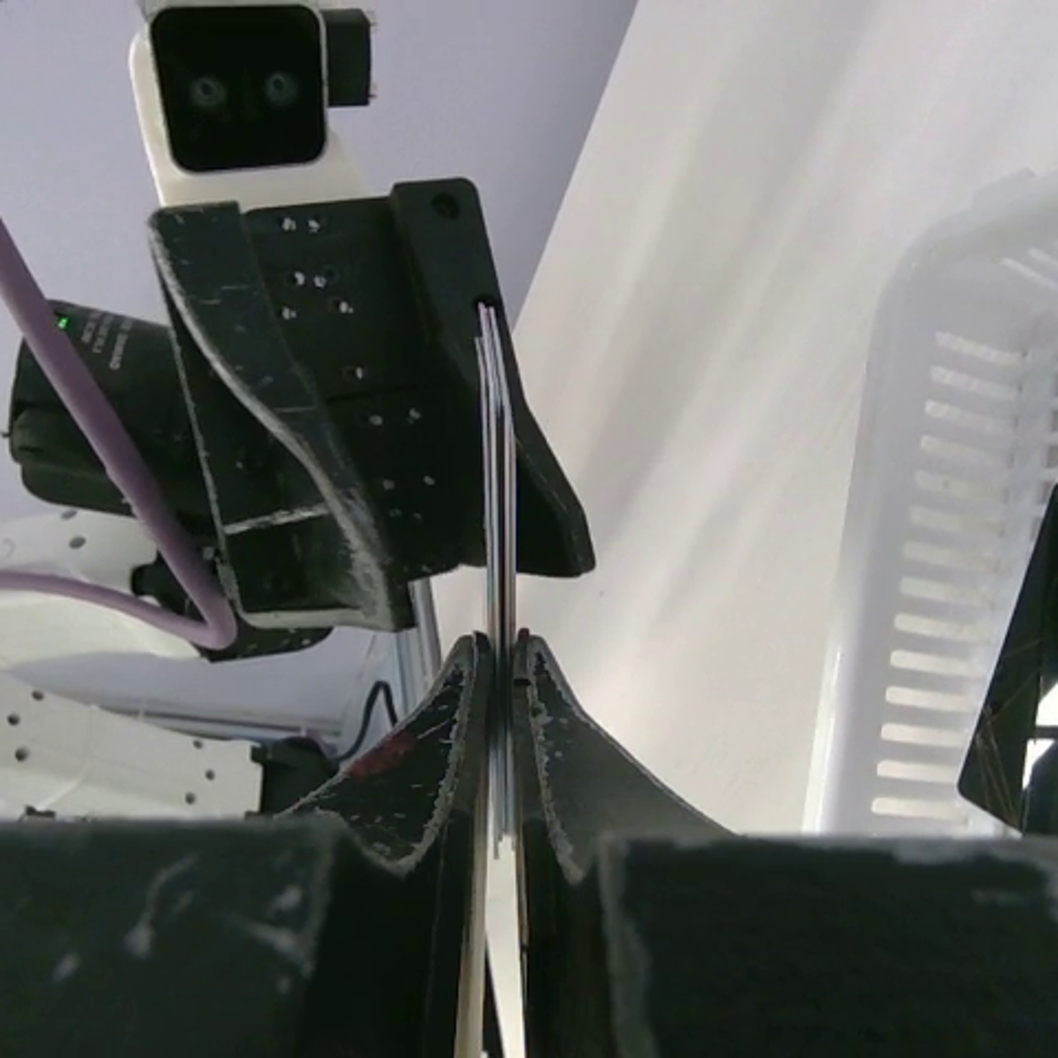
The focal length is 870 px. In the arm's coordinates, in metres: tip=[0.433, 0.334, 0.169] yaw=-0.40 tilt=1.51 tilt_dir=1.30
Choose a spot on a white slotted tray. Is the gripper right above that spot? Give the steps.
White slotted tray: pixel (1054, 331)
Going straight down, the gripper lands at: (1056, 756)
Offset right in the picture ≈ 0.036 m
Offset up in the picture ≈ 0.104 m
Picture right, in the arm's axes = (cos(yaw), sin(yaw)) = (cos(-0.40), sin(-0.40)) = (0.921, -0.389)
Picture up, in the arm's axes = (-sin(yaw), cos(yaw)) = (0.389, 0.921)
Move = offset right * picture right + offset up * picture up = 0.036 * (0.921, -0.389) + 0.104 * (0.389, 0.921) = (0.074, 0.082) m
Target = tip + move = (0.433, 0.334) + (0.074, 0.082) = (0.507, 0.416) m
Distance to move = sqrt(0.074^2 + 0.082^2) = 0.110 m
Lined up (within 0.02 m)? 0.110 >= 0.02, so no
